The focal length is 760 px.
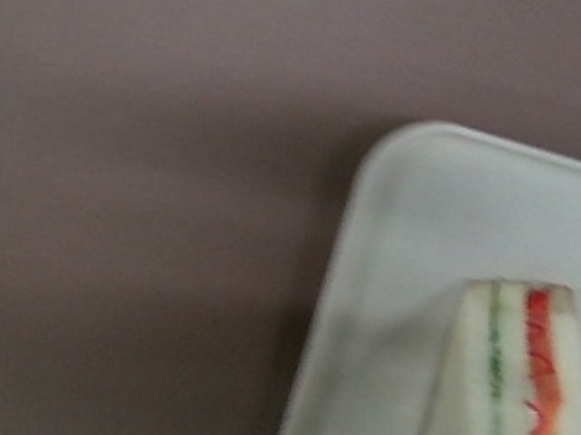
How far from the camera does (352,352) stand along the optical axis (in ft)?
1.140

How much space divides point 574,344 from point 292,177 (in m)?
0.144

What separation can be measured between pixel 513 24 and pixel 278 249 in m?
0.139

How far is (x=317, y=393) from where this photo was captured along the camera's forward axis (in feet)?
1.158

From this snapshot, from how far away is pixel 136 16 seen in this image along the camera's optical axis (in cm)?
31.3

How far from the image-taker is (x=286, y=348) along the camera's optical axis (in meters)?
0.350

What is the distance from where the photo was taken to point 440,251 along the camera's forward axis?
33.3 cm

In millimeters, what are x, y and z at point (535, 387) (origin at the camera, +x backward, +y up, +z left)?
(-310, -71, -102)

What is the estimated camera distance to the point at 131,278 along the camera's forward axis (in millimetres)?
343

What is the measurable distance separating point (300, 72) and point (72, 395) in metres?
0.184

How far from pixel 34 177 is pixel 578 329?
0.254m

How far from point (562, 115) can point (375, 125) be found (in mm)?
80

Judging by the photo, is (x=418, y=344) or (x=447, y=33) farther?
(x=418, y=344)

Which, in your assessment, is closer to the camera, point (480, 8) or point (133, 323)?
point (480, 8)

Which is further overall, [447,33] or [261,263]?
[261,263]

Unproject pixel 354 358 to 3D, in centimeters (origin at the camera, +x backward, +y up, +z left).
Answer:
(-34.8, -6.5, -3.0)

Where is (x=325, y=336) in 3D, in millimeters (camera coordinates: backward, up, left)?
(-345, -55, -16)

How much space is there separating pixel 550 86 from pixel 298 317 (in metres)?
0.151

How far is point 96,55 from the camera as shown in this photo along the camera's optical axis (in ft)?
1.043

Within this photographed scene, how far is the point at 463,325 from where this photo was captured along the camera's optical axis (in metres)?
0.334

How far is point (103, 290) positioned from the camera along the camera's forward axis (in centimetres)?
34.5
